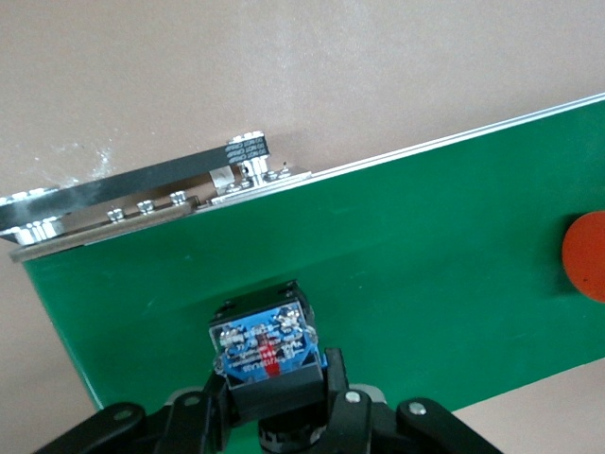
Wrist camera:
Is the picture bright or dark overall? Bright
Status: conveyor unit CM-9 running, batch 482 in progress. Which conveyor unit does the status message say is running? Unit CM-9
Could you check which is nearer to the camera, the spot at x=428, y=68 or the spot at x=281, y=261? spot at x=281, y=261
The spot at x=96, y=408 and the spot at x=204, y=47: distance, in inches? Digits only. 7.9
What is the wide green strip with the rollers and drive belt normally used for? It is a conveyor belt, used to move items from one place to another.
Report the depth value at the spot at x=47, y=423. Give it in inches. Digits only. 9.7
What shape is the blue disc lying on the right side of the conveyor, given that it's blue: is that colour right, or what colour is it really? Orange
